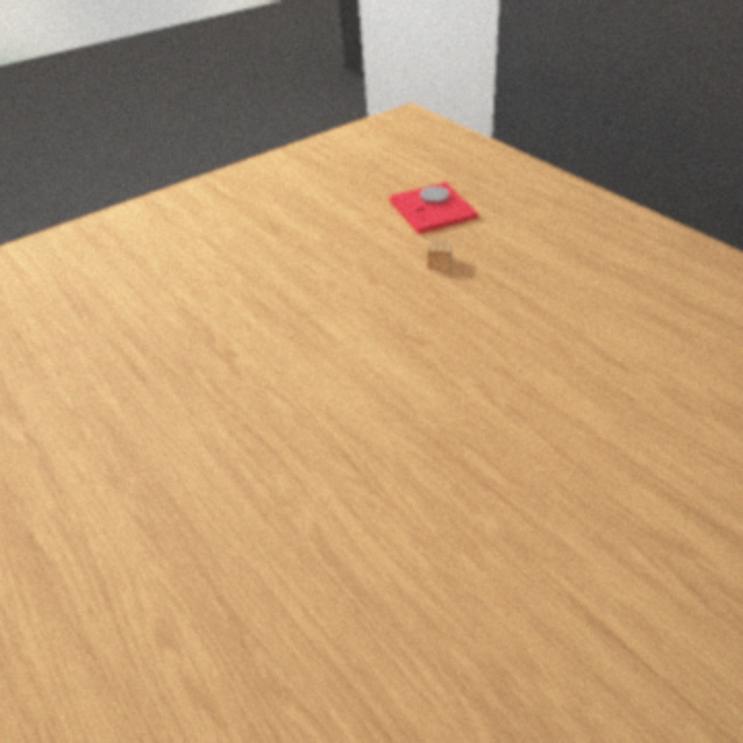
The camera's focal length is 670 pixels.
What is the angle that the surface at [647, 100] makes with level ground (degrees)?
90

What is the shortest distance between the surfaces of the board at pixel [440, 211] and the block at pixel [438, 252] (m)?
0.061

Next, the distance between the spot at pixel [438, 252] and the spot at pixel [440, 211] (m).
0.143

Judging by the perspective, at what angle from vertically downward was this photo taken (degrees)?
47

